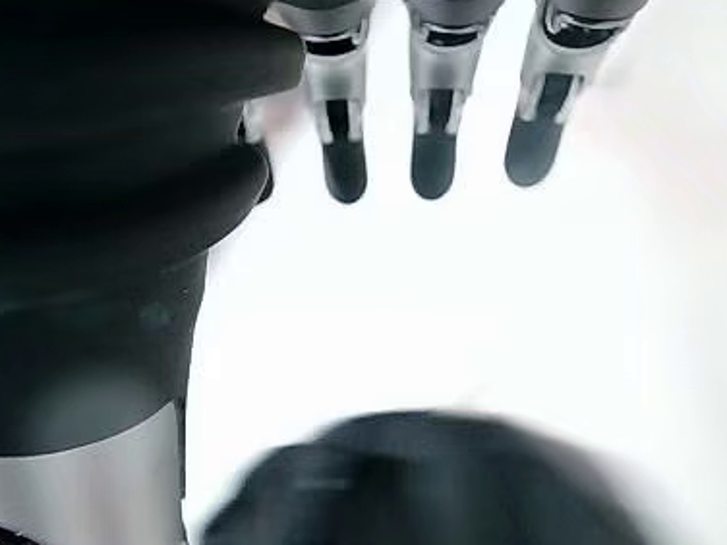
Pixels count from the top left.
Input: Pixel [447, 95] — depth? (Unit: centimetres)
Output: 14
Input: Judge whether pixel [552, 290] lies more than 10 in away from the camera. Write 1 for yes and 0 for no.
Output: 1
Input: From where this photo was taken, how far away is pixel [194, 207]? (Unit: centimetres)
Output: 6
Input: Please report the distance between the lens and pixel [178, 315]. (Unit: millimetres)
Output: 69
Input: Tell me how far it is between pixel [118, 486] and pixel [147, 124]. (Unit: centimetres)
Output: 4
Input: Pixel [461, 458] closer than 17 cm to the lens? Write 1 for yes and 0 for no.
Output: 0
